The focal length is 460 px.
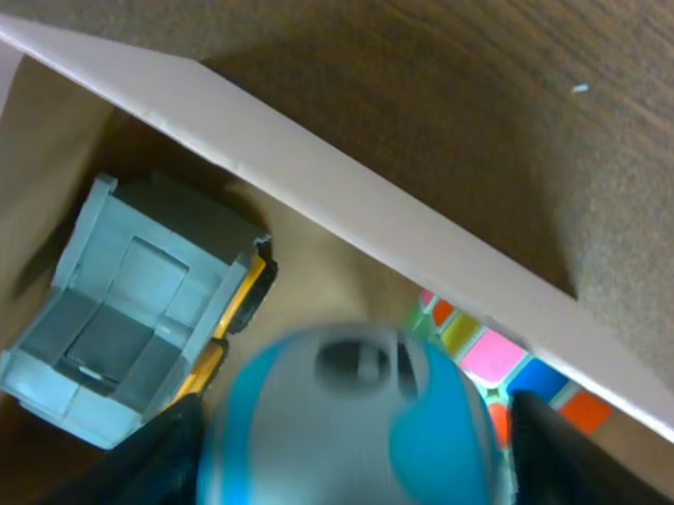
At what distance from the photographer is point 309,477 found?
0.070 m

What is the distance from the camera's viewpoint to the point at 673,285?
0.624 ft

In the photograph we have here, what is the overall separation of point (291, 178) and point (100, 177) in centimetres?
6.1

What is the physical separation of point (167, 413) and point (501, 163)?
150mm

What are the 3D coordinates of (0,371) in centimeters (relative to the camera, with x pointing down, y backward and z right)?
(3.3, -12.6, -9.2)

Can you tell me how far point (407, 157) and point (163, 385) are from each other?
0.388ft

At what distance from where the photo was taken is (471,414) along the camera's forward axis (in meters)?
0.081

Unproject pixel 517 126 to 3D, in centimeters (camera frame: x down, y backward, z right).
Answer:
(-4.8, -17.3, 7.0)

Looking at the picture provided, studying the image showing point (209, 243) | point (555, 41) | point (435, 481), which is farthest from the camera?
point (555, 41)

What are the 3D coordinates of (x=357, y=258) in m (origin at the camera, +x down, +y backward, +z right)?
(0.003, -0.192, 0.009)

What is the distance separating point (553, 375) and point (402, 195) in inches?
3.10

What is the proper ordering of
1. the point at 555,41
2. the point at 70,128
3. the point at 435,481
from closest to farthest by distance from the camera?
the point at 435,481 → the point at 70,128 → the point at 555,41

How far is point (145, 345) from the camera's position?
13.2 centimetres

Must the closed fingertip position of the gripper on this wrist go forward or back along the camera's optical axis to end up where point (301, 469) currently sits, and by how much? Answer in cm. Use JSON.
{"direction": "back", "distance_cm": 2.4}

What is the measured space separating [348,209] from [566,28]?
0.125 metres

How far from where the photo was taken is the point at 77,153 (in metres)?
0.121

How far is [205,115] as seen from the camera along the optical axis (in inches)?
3.88

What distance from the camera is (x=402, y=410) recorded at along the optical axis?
0.078 metres

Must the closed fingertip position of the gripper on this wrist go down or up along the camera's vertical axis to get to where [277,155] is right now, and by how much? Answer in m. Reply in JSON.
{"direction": "up", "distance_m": 0.057}

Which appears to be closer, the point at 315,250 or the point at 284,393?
the point at 284,393

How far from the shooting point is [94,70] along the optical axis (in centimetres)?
7.8

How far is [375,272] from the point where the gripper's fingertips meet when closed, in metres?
0.103

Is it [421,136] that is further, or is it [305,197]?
[421,136]

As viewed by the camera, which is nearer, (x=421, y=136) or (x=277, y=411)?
(x=277, y=411)

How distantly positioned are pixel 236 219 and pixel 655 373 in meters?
0.197

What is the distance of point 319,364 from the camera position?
0.279 feet

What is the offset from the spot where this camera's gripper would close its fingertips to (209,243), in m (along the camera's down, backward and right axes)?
(-0.037, -0.038, -0.038)
